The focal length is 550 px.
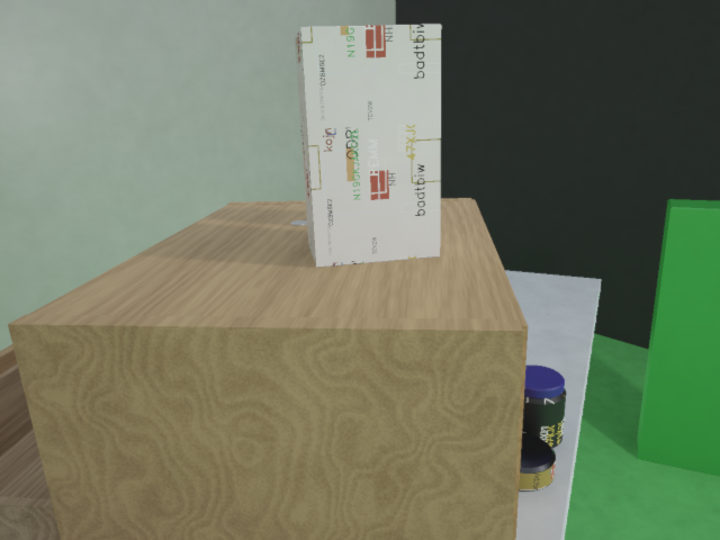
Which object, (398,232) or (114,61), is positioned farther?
(114,61)

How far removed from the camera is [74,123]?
248.6 centimetres

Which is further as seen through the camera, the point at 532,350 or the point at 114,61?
the point at 114,61

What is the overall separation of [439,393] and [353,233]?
14.5 cm

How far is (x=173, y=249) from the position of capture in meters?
0.471

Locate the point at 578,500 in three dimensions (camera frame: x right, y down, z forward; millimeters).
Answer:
(715, 752, 1810)

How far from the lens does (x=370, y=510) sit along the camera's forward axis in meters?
0.328

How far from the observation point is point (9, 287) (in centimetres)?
244.7

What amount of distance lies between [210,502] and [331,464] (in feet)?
0.272

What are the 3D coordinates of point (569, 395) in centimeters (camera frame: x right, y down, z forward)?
(34.2, 20.5, 90.3)

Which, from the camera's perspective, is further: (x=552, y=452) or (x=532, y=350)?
(x=532, y=350)

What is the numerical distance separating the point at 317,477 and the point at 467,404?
0.328 ft

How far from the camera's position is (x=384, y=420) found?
0.308 metres

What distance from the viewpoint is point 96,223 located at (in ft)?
8.632

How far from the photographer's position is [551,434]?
29.71 inches

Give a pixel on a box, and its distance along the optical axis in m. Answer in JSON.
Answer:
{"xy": [370, 141], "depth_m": 0.383}

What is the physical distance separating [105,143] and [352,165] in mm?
2553

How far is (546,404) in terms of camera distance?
0.738 meters
